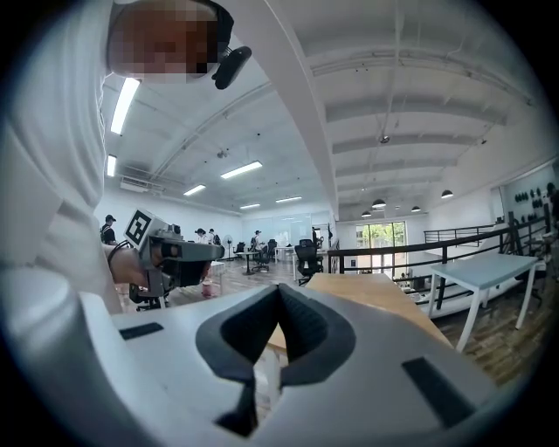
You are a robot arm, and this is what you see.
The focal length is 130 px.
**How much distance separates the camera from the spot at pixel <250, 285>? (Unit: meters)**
The camera is 3.18 metres from the spot at pixel <250, 285>.

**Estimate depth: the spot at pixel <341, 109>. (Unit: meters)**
It's about 2.06 metres away.

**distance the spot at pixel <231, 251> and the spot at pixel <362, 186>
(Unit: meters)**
The distance is about 7.19 metres.

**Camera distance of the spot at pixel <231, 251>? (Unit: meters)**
Close to 6.56 metres.

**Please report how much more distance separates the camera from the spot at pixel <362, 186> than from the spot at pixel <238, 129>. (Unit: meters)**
The spot at pixel <362, 186> is 2.81 metres farther back.

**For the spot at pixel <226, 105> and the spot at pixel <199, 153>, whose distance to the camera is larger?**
The spot at pixel <199, 153> is more distant.

